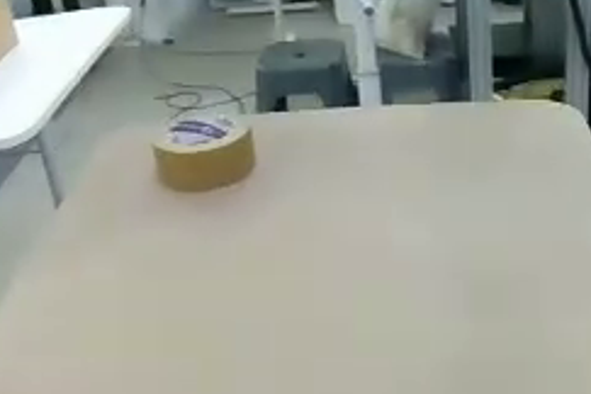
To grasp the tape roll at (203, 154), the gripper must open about 10.6 centimetres.
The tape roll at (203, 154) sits 92.0 centimetres from the camera.
